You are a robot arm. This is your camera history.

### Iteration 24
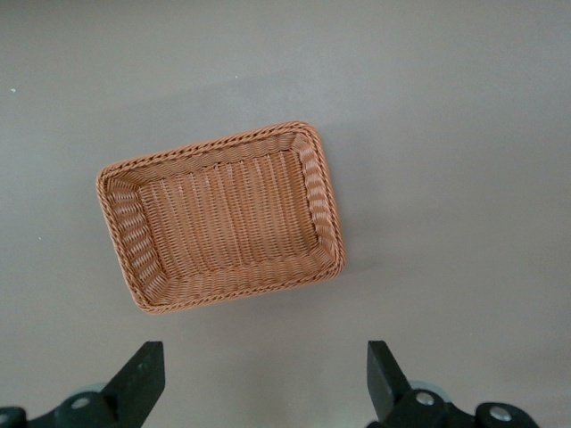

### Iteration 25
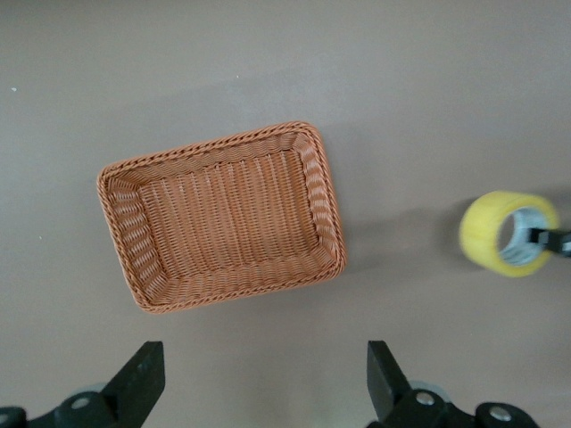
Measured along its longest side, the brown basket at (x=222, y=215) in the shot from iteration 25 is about 345 mm.
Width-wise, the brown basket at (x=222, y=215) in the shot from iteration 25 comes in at 242 mm.
